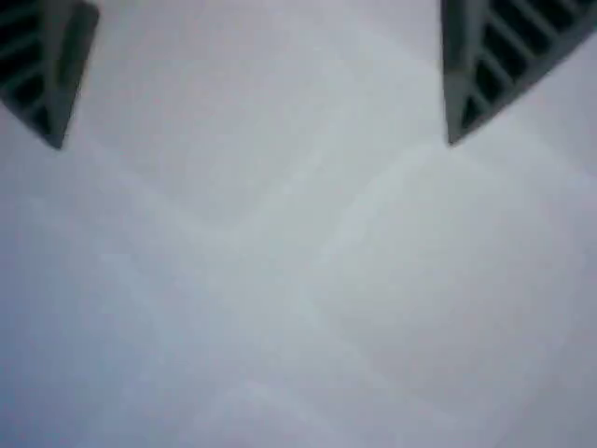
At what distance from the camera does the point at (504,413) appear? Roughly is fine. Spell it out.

twenty-one centimetres

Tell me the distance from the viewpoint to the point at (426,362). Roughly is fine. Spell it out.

twenty-two centimetres

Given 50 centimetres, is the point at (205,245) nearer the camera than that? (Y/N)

Y

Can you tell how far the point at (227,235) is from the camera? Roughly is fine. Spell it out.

twenty-two centimetres

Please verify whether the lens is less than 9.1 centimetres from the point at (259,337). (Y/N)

N

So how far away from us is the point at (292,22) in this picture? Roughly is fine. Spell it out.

twenty-three centimetres

